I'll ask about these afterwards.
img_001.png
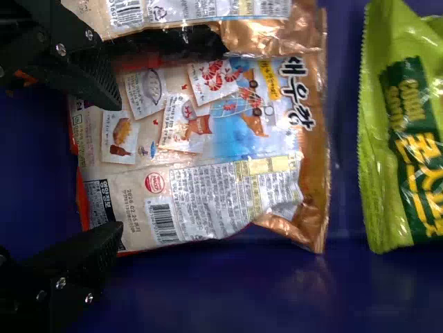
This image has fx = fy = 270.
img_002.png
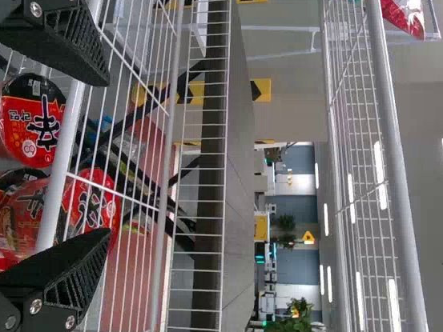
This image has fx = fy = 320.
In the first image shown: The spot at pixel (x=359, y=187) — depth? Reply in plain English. The spot at pixel (x=359, y=187) has a depth from the camera of 8.5 inches.
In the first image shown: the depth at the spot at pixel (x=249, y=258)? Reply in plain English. Relative to the camera, the spot at pixel (x=249, y=258) sits at a depth of 8.0 inches.
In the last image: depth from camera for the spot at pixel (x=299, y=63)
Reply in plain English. Seen from the camera, the spot at pixel (x=299, y=63) lies at a depth of 66.0 inches.
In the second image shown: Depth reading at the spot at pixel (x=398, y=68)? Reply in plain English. The spot at pixel (x=398, y=68) has a depth from the camera of 61.7 inches.
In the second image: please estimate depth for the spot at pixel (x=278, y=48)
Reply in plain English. The depth of the spot at pixel (x=278, y=48) is 67.9 inches.
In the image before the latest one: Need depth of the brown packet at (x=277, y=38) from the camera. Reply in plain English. Looking through the camera, the brown packet at (x=277, y=38) is about 6.4 inches away.
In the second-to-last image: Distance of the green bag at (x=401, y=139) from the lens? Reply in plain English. The green bag at (x=401, y=139) has a depth from the camera of 6.5 inches.
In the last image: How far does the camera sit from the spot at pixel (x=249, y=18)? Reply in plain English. The range from the camera to the spot at pixel (x=249, y=18) is 71.5 inches.
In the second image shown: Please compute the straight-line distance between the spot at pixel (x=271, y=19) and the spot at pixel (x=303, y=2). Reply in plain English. As the crow flies, the spot at pixel (x=271, y=19) to the spot at pixel (x=303, y=2) is 8.2 inches.
